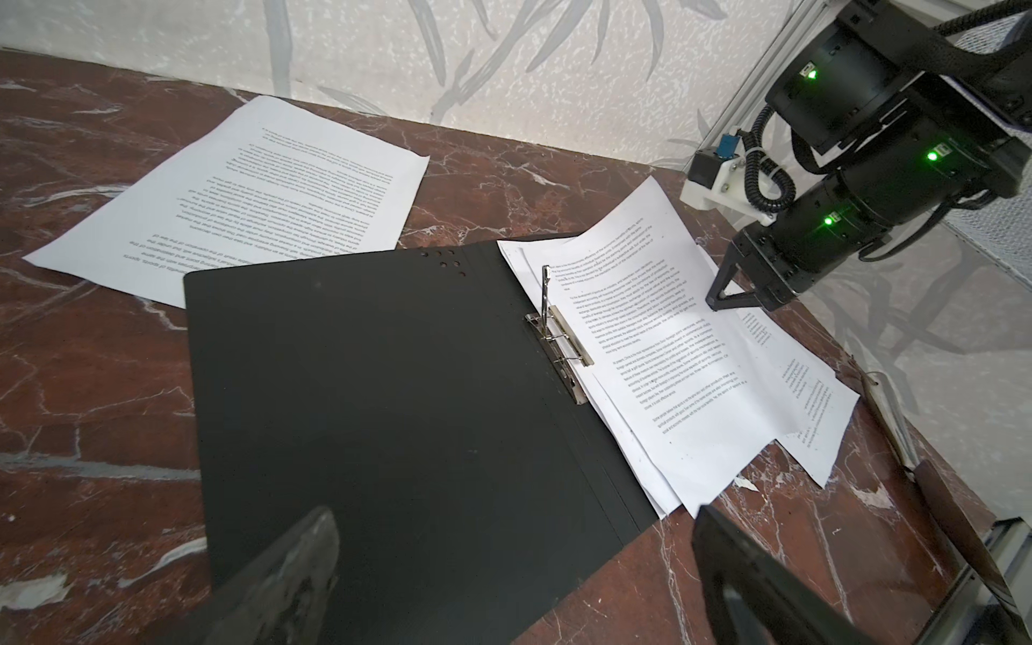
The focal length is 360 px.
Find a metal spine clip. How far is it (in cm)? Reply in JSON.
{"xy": [560, 343], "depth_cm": 36.4}
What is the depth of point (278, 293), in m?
0.292
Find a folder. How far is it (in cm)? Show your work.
Pixel: (385, 401)
Edges: (201, 470), (608, 431)
Size in the image = sqrt((608 - 201)^2 + (470 - 431)^2) = 409 px
True size: about 29.1 cm
Depth = focal length * true size / size in the image = 360 * 29.1 / 409 = 25.6 cm
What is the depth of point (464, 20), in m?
0.492
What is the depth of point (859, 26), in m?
0.224
